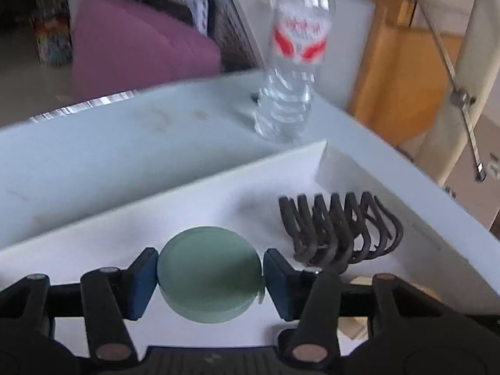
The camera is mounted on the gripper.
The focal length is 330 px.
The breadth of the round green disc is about 1.6 inches.
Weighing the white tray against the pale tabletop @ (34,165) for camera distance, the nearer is the white tray.
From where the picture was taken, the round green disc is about 5.0 inches away.
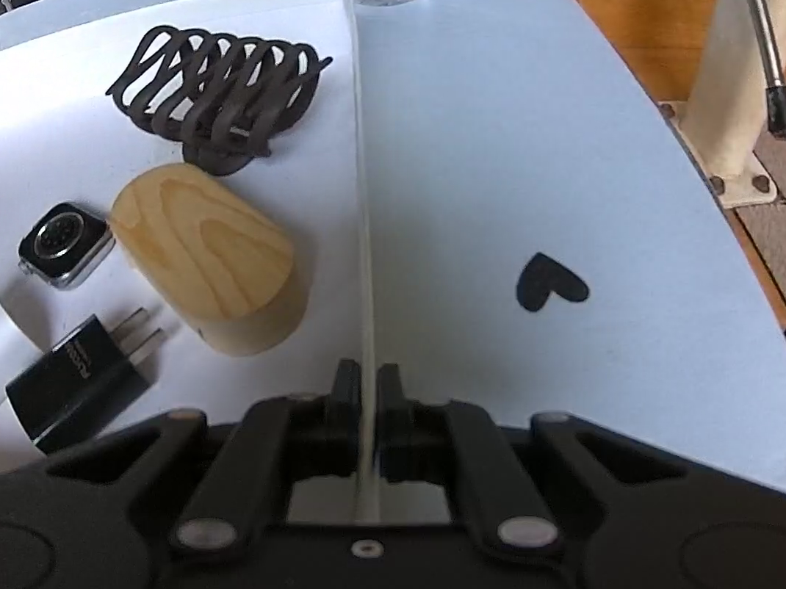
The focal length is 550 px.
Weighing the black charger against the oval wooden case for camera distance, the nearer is the black charger.
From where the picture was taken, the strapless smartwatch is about 8.2 inches away.
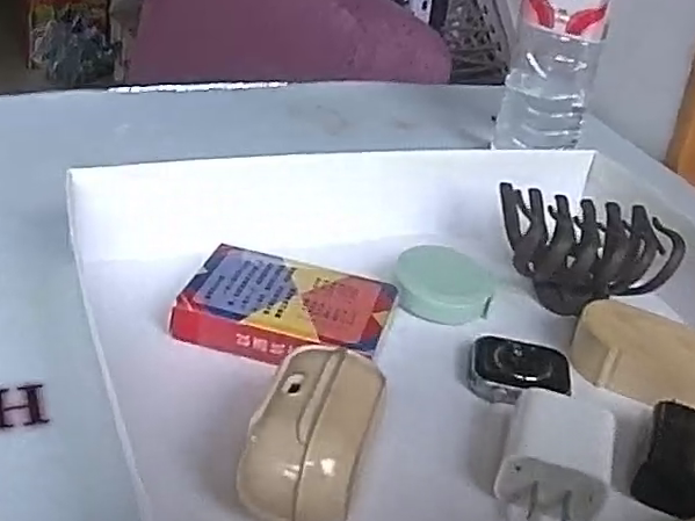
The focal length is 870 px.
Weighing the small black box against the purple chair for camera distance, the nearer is the small black box.
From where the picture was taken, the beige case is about 10.7 inches away.
